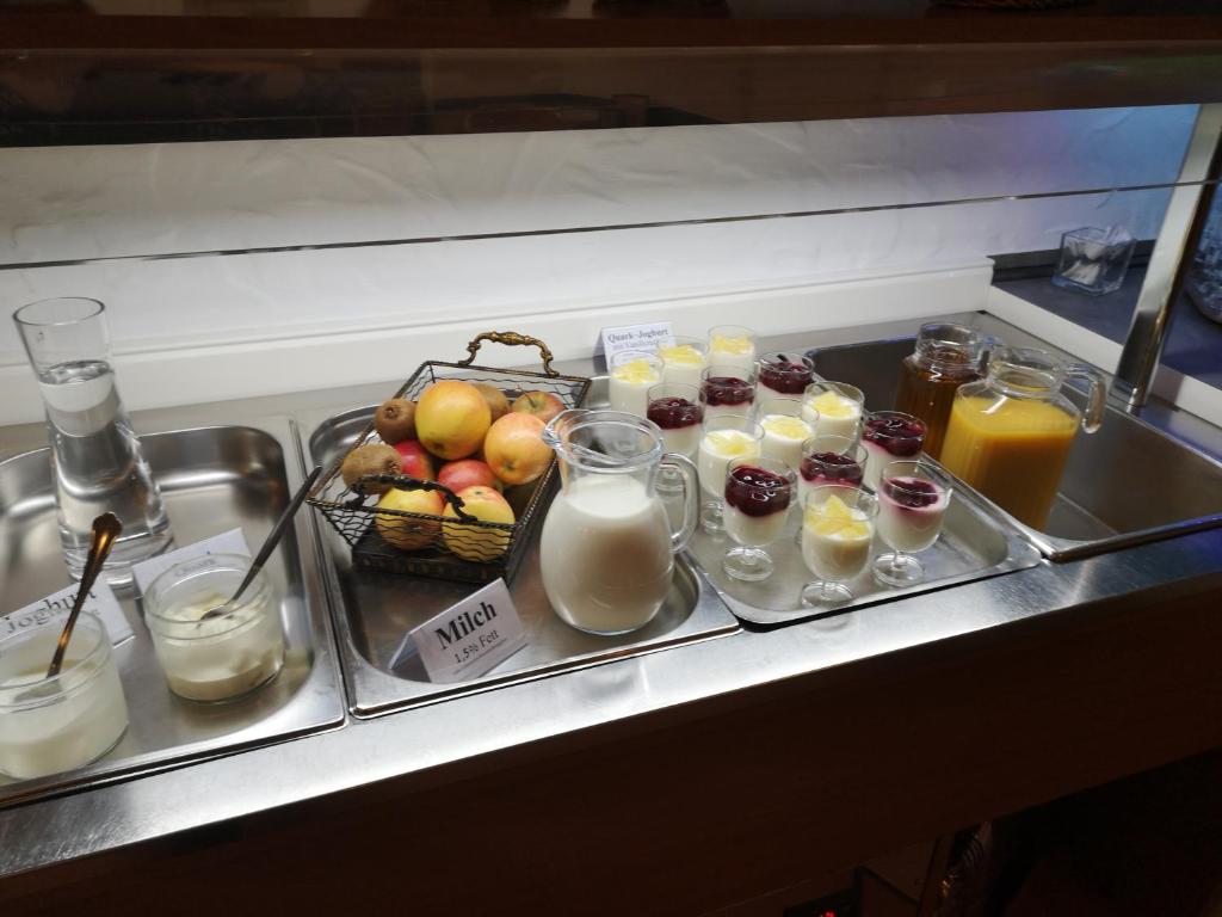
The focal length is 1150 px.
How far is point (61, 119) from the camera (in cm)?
70.5
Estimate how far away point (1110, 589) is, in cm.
99.9
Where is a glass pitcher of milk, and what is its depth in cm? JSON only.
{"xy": [611, 521], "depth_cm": 88.9}
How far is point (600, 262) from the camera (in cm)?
136.1
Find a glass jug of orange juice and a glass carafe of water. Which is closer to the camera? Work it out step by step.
Glass jug of orange juice: at (1019, 429), depth ≈ 112.2 cm
Glass carafe of water: at (92, 436), depth ≈ 99.4 cm
Comparison: 99.4 < 112.2
Answer: glass carafe of water
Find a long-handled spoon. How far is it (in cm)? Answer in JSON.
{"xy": [87, 578], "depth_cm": 86.6}
